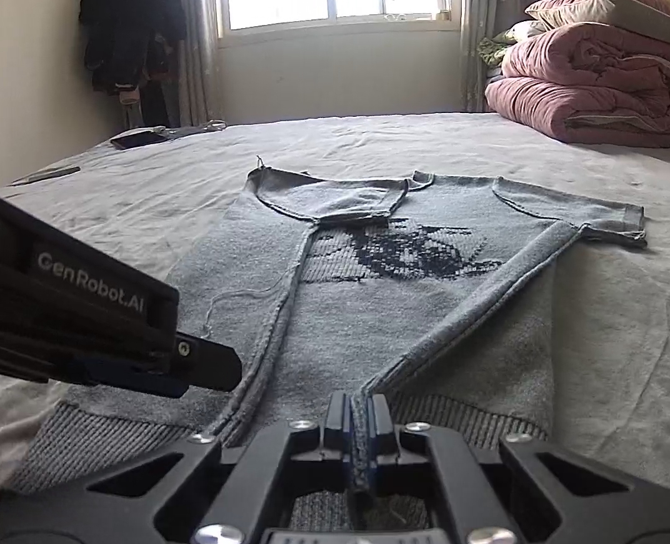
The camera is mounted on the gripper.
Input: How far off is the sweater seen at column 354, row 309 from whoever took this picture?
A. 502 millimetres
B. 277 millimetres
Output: B. 277 millimetres
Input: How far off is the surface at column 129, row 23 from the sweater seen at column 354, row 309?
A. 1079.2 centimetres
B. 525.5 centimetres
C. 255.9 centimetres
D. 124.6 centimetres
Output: C. 255.9 centimetres
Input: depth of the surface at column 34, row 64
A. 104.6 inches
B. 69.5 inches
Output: B. 69.5 inches
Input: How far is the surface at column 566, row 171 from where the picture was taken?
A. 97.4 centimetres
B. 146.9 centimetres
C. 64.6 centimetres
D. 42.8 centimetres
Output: C. 64.6 centimetres
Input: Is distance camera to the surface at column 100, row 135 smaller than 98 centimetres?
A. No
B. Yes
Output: A. No
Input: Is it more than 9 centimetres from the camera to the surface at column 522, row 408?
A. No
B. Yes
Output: B. Yes
